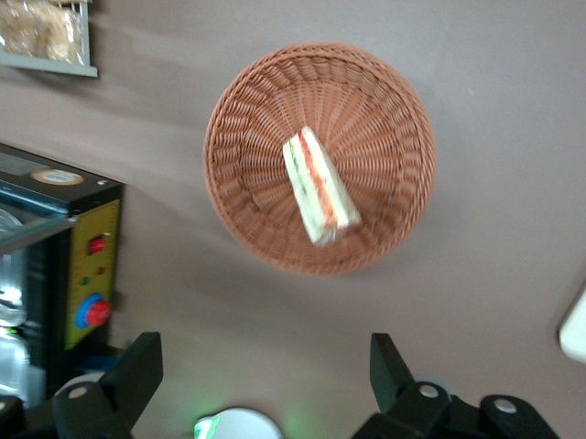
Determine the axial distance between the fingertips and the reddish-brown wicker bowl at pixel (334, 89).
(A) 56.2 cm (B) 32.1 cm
(B)

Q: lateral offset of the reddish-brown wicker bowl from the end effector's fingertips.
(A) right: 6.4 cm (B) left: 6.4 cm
(A)

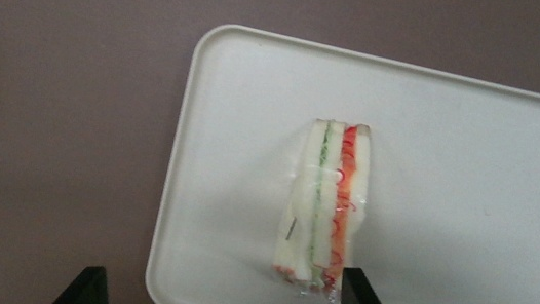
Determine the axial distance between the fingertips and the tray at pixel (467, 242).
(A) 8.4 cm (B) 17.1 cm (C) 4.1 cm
(B)

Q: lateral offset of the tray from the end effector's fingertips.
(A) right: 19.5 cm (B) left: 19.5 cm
(A)

